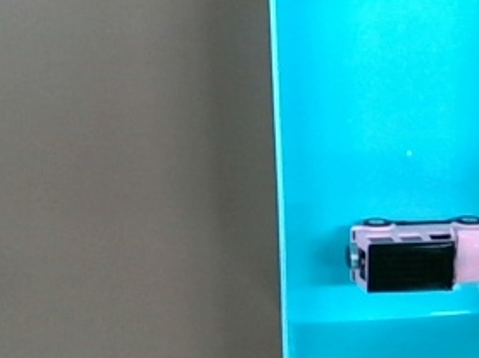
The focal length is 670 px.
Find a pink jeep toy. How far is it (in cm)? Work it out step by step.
Pixel: (393, 257)
Edge pixels: (422, 222), (424, 289)
Size in the image = √((424 − 422)² + (289 − 222)²) = 67 px
Actual size ≈ 5.6 cm
Distance = focal length × actual size ÷ size in the image = 670 × 5.6 ÷ 67 = 56.0 cm
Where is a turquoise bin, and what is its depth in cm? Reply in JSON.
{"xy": [447, 81], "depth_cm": 55.8}
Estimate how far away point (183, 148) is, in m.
0.57
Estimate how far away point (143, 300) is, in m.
0.60
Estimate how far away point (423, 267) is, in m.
0.53
